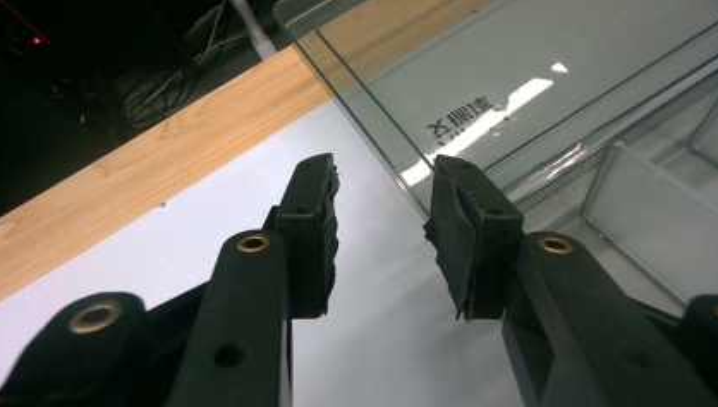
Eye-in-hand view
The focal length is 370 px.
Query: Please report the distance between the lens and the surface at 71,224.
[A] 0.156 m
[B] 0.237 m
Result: [B] 0.237 m
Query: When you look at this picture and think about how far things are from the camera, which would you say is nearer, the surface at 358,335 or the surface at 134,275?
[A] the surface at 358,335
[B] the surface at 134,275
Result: [A] the surface at 358,335
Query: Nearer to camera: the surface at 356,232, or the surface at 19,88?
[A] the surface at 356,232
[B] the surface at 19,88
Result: [A] the surface at 356,232
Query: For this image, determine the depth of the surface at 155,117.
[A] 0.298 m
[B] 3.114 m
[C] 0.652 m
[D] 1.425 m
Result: [D] 1.425 m
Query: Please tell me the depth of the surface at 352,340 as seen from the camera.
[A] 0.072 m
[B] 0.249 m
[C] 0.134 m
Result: [C] 0.134 m
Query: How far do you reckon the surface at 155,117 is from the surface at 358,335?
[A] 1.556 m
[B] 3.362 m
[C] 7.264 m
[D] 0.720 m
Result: [A] 1.556 m
